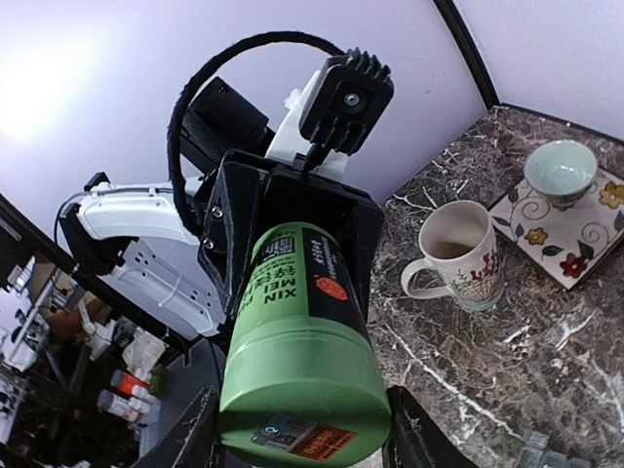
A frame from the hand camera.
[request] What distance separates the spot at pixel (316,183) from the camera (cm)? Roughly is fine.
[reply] approximately 19 cm
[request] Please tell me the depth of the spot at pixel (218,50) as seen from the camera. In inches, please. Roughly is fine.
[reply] approximately 21 in
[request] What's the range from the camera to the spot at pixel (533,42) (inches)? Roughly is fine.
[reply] approximately 18 in
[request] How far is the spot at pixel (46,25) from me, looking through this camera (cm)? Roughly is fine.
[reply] approximately 41 cm
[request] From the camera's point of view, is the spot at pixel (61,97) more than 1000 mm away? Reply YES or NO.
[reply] NO
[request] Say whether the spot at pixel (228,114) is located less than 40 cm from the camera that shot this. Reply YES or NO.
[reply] YES
